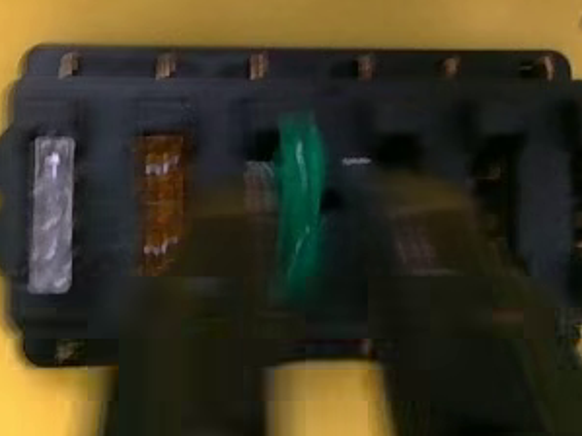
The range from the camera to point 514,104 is 0.114 metres.
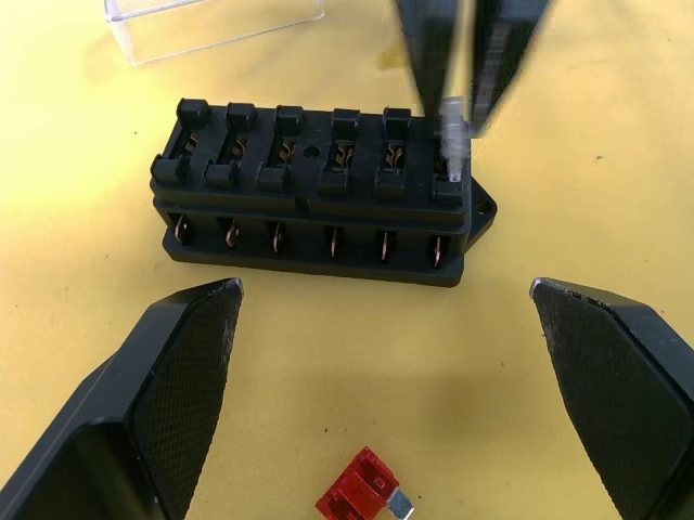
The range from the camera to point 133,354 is 0.065 metres.
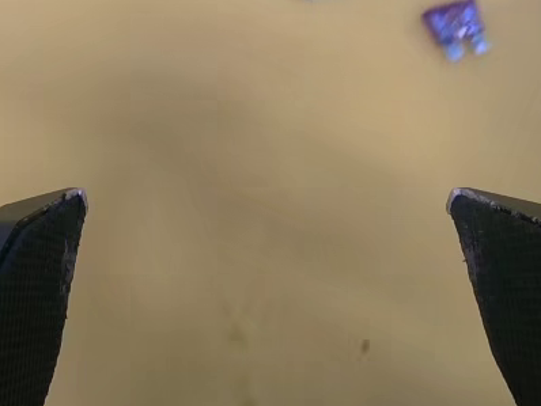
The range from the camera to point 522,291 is 0.085 metres.
